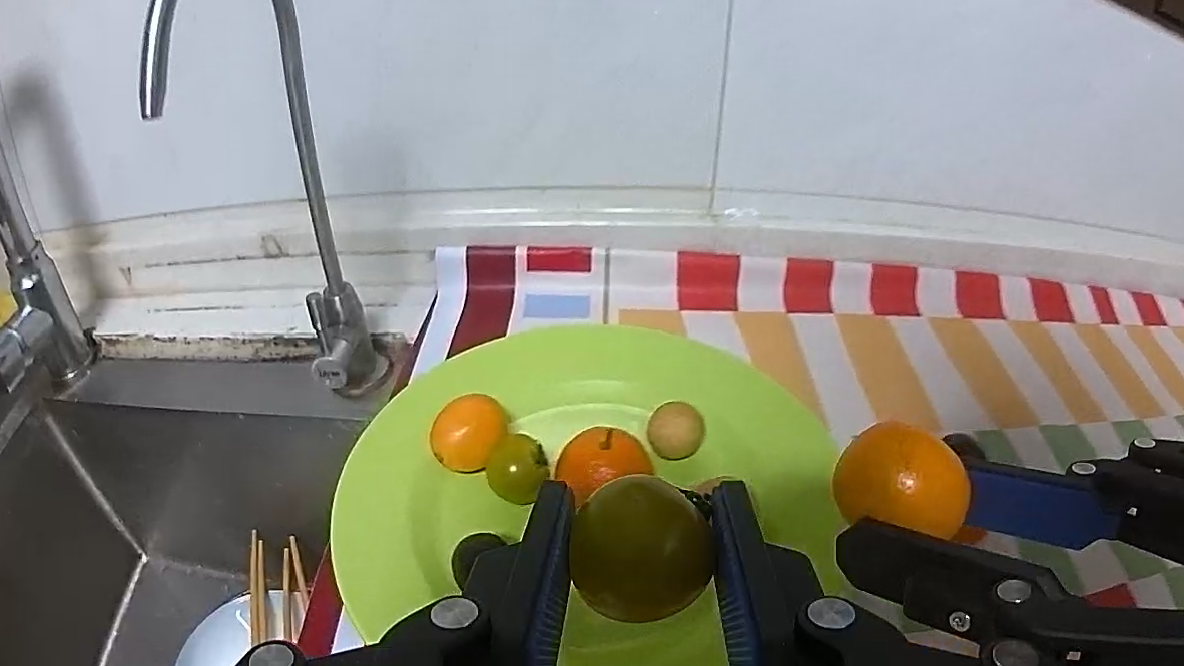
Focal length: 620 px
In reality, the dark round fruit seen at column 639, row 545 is 1.0 inches wide.
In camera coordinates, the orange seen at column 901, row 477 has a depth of 5.2 inches.
